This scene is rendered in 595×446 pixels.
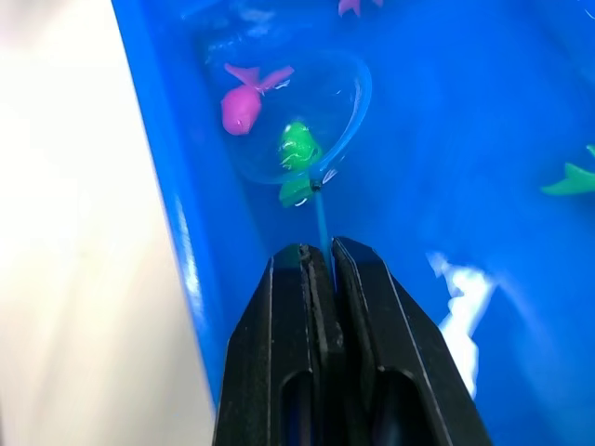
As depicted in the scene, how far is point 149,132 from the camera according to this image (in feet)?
0.409

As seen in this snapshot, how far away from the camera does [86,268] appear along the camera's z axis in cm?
19.1

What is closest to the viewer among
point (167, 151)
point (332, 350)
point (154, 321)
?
point (332, 350)

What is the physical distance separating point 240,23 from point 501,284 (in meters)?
0.173

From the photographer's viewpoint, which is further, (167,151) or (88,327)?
(88,327)

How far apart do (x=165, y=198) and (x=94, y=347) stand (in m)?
0.114

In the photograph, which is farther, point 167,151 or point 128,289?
point 128,289

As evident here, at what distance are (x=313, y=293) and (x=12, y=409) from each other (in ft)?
0.644

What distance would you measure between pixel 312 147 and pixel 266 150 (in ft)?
0.072

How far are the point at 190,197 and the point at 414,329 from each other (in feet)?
0.275

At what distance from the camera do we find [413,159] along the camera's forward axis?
15.6cm

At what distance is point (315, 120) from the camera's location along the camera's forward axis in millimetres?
165

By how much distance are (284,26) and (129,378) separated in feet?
0.625

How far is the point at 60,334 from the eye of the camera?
0.184 m

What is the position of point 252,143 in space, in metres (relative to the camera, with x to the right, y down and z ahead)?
(-0.021, -0.034, 0.165)

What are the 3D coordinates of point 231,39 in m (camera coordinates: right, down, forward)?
(-0.034, -0.093, 0.187)

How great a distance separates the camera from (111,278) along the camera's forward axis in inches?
7.37

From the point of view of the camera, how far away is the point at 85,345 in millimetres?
180

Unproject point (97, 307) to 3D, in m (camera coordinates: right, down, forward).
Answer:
(-0.103, 0.045, 0.185)

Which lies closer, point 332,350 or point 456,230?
point 332,350

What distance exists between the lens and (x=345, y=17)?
0.183 metres

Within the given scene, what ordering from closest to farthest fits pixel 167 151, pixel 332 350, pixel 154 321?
pixel 332 350 < pixel 167 151 < pixel 154 321

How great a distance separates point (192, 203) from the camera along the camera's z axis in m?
0.119
